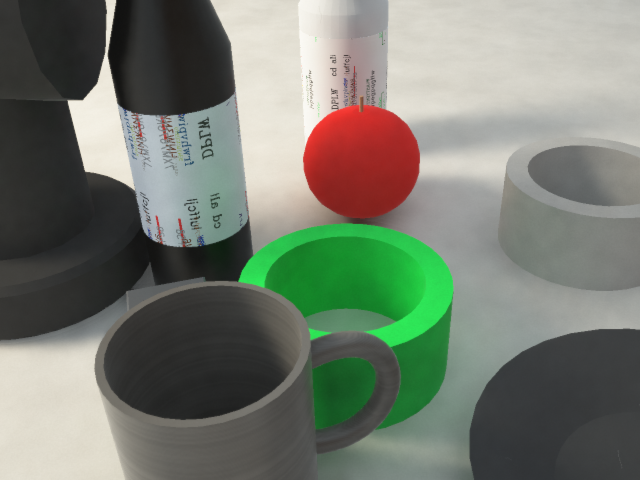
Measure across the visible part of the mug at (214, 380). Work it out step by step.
Actual size ≈ 11.3 cm
Edges: (96, 380), (400, 380)
Apparent size = 400 - 96 = 304 px
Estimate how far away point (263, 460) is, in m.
0.224
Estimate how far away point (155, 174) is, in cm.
34.6
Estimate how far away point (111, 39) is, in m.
0.325
